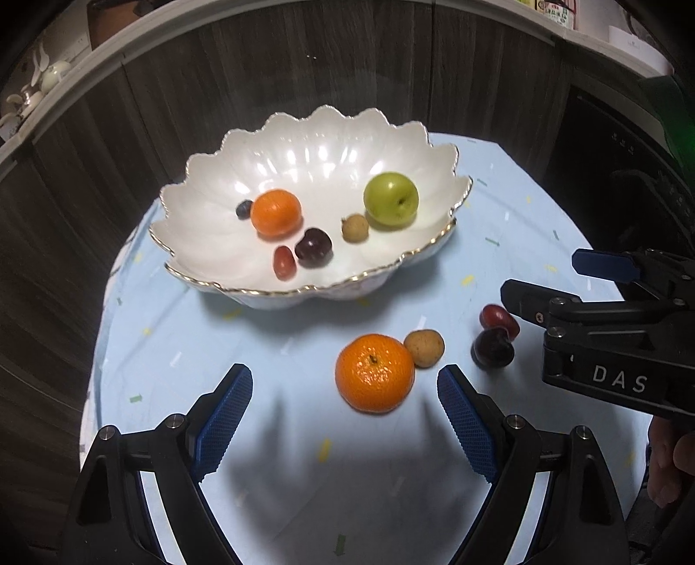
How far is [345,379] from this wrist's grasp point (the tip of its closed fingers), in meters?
0.02

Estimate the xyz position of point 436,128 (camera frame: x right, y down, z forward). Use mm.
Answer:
(207, -376, 492)

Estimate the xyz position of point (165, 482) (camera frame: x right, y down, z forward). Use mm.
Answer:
(-46, 48, 44)

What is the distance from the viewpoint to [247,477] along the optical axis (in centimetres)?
13.1

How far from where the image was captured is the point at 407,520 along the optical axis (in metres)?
0.11

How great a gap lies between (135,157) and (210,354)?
53.2 centimetres

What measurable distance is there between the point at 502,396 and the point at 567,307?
0.320 ft

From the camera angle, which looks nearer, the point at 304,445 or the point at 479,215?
the point at 304,445

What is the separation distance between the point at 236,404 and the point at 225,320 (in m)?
0.12

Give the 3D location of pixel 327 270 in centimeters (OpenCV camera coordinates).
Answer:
(-1.3, -2.0, 21.2)

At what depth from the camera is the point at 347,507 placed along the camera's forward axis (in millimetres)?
120

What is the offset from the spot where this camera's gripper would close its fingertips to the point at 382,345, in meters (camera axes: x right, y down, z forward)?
(0.022, -0.007, 0.015)

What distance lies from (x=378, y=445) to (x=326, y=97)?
0.54m

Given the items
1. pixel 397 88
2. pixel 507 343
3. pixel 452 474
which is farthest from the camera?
pixel 397 88

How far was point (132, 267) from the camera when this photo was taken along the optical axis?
9.26 inches

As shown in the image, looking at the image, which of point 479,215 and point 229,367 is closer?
point 229,367

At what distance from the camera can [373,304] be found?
19.9cm

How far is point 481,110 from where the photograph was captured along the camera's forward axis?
44.9 centimetres

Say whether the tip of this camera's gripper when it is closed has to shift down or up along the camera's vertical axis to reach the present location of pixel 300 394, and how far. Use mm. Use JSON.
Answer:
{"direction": "down", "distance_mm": 29}

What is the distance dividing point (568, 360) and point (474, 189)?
27.2cm

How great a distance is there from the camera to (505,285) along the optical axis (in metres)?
0.12

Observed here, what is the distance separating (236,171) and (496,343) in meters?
0.31

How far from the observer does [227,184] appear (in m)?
0.27

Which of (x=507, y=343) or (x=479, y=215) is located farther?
(x=479, y=215)

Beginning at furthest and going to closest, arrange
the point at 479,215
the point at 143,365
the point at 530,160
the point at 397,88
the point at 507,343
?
the point at 530,160 > the point at 397,88 > the point at 479,215 > the point at 143,365 > the point at 507,343

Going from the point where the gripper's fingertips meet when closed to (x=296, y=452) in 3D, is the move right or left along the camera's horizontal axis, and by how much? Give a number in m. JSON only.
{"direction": "left", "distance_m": 0.029}

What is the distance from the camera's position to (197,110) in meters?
0.36
